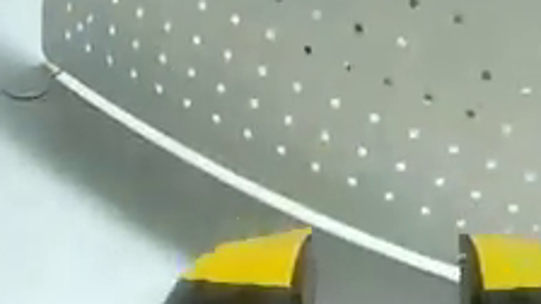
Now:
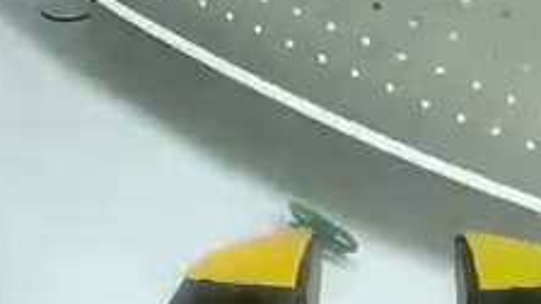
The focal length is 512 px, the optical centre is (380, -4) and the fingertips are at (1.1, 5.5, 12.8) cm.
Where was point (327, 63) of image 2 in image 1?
[286, 155]
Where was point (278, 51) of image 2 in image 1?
[237, 141]
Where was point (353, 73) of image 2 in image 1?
[313, 166]
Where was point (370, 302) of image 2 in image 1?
out of view
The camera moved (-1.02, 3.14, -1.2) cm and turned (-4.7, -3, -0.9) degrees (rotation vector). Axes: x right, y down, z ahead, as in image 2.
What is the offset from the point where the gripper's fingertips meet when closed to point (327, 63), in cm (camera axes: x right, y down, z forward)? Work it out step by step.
Match in image 1: (286, 155)
Lens distortion: too large to triangulate
Depth ≈ 35.2 cm
Right of the camera = (x - centre x) · depth / focal length = (327 - 380) · 35.2 / 512 = -3.6 cm
Down from the camera = (y - centre y) · depth / focal length = (63 - (-4)) · 35.2 / 512 = 4.6 cm
From the fingertips = (right, down, depth) - fingertips = (-3.6, 4.6, 35.2) - (1.1, 5.5, 12.8) = (-4.7, -0.9, 22.4) cm
Is that point where the fingertips would close? no
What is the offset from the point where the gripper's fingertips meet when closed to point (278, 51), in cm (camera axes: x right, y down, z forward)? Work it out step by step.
Match in image 1: (237, 141)
Lens distortion: too large to triangulate
Depth ≈ 36.1 cm
Right of the camera ≈ -7.3 cm
Down from the camera ≈ 4.0 cm
From the fingertips = (right, down, depth) - fingertips = (-7.3, 4.0, 36.1) - (1.1, 5.5, 12.8) = (-8.4, -1.5, 23.3) cm
Is that point where the fingertips would close? no
